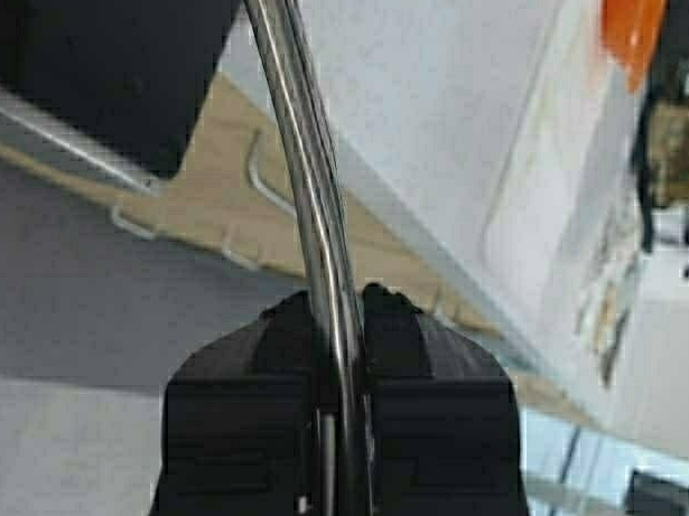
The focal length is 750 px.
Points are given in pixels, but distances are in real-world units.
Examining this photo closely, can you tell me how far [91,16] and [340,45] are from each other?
13.5 cm

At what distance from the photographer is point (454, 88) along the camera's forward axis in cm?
44.0

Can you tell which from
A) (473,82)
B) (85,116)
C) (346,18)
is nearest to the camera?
(85,116)

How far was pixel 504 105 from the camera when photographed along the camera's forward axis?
1.745ft

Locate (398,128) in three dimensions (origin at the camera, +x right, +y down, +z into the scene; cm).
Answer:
(2.8, -6.7, 38.3)

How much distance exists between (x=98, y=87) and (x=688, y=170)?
127.4 cm

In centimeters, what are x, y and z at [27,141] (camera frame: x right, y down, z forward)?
(-8.7, -3.2, 20.5)

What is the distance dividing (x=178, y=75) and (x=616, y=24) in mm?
588

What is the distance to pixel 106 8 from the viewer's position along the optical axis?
0.201 m

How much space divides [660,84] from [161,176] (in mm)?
1100

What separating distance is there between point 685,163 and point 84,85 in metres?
1.278

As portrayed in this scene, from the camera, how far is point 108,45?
0.204m

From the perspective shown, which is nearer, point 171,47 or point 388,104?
point 171,47

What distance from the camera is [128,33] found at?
0.209 m

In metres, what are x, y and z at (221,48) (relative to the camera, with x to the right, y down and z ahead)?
(-0.040, -0.068, 0.244)

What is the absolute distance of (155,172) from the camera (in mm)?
232

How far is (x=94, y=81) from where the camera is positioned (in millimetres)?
203

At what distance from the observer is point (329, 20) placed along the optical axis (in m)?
0.301

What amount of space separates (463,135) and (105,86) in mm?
302

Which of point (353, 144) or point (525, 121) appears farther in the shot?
point (525, 121)

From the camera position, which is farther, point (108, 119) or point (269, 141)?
point (269, 141)

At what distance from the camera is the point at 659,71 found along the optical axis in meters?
1.127

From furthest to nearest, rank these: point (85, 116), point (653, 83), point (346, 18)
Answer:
point (653, 83)
point (346, 18)
point (85, 116)
